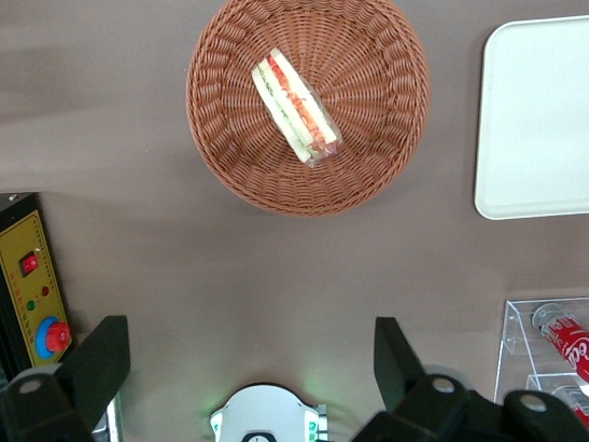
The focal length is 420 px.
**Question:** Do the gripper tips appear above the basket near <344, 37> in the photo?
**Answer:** No.

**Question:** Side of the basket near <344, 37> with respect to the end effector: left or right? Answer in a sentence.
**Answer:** To grasp the basket near <344, 37>, the jaws have to slide right.

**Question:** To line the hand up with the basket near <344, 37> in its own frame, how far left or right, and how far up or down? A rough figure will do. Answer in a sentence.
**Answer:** To line the gripper up with the basket near <344, 37> in its own frame, it should move 0.09 metres right and 0.18 metres up.

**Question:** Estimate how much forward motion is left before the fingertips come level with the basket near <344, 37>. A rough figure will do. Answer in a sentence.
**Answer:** The fingertips would come level with the basket near <344, 37> after a forward move of 0.38 metres.

